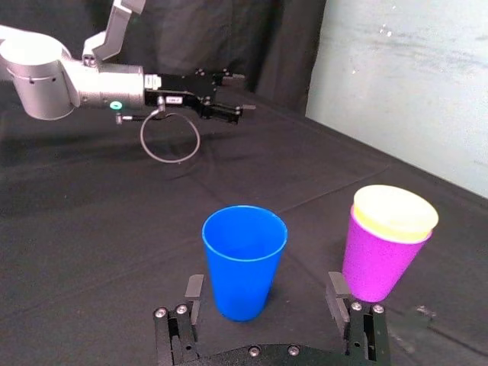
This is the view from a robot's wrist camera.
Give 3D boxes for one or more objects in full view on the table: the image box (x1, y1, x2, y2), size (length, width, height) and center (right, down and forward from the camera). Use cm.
blue plastic cup: [202, 205, 287, 321]; [6.4, 6.2, 8.3]; [-0.2, 7.0, 24.6] cm

